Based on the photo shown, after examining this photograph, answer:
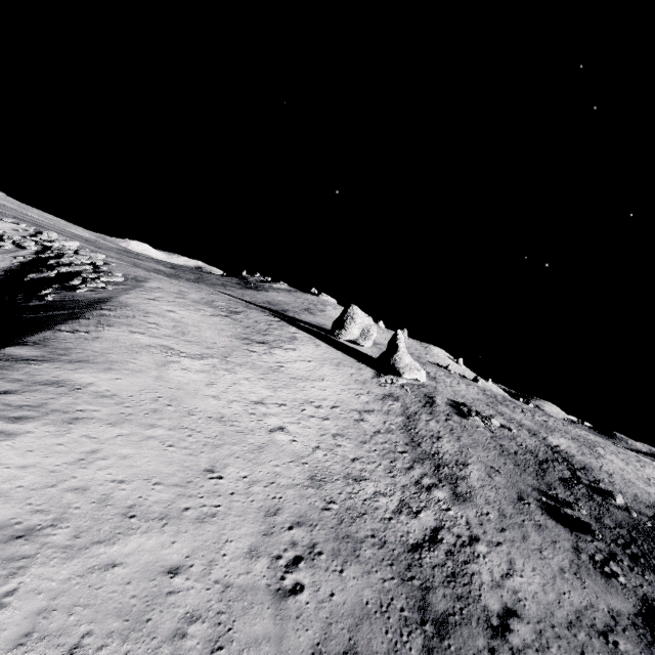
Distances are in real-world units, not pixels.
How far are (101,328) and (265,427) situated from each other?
13962 millimetres

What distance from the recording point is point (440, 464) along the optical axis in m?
27.2

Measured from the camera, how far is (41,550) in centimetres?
888

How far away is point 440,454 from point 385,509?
37.4 feet

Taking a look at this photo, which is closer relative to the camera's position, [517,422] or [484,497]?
[484,497]

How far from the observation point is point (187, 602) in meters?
9.48

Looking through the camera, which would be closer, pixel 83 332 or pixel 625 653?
pixel 625 653

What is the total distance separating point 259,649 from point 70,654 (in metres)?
4.63

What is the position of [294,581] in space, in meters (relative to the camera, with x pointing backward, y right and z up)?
(-11.99, -1.22, -9.31)

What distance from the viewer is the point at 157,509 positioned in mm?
12055

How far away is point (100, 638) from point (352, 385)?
98.7 ft

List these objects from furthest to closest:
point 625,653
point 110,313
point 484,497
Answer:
point 110,313 → point 484,497 → point 625,653

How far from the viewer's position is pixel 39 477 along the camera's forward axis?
10828 mm

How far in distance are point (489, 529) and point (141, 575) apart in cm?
2025

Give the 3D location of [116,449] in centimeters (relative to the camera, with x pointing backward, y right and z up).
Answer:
(-1377, -889, -514)

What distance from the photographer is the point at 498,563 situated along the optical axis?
18.0 meters

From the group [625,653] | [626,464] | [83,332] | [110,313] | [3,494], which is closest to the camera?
[3,494]

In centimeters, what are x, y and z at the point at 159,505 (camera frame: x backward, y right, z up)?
(-1227, -631, -665)

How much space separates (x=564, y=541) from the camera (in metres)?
21.8

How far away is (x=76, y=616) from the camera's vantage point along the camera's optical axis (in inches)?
310

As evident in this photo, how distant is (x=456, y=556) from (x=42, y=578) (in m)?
17.8

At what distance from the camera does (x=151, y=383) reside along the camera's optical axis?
20.0 meters

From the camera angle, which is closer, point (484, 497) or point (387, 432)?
point (484, 497)
